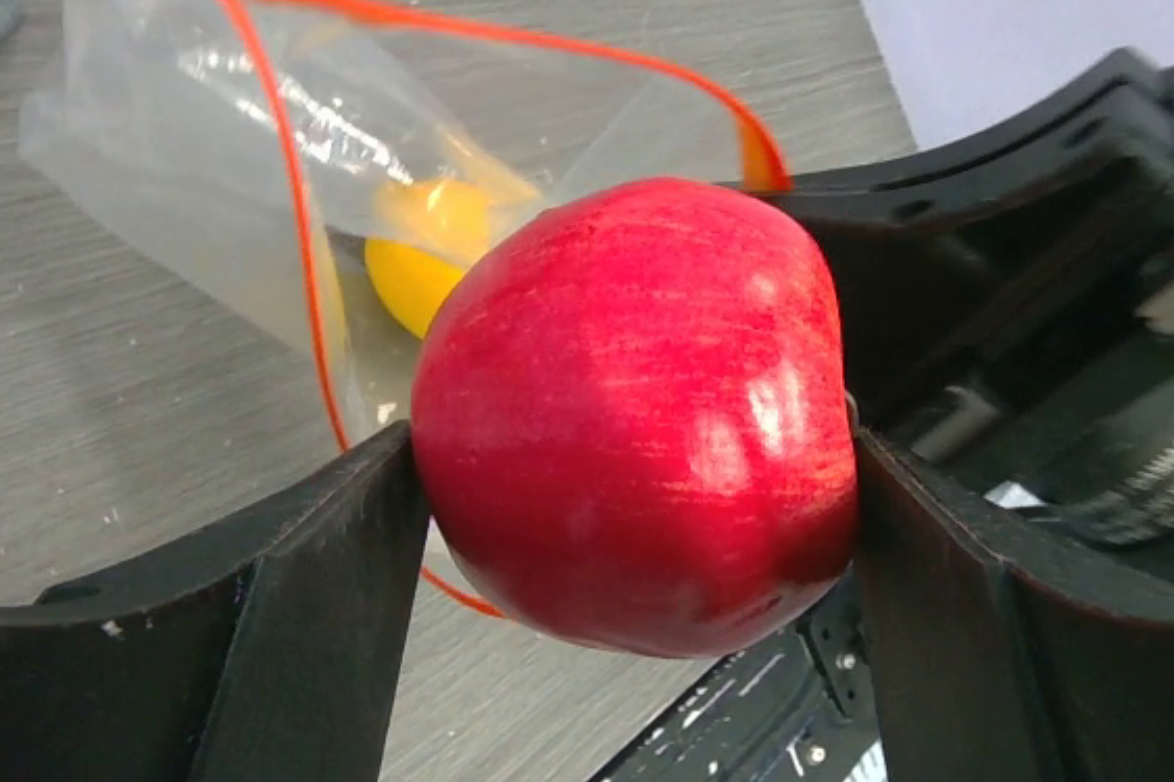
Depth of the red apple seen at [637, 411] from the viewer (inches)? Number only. 4.3
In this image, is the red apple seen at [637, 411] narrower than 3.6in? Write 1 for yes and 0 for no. 1
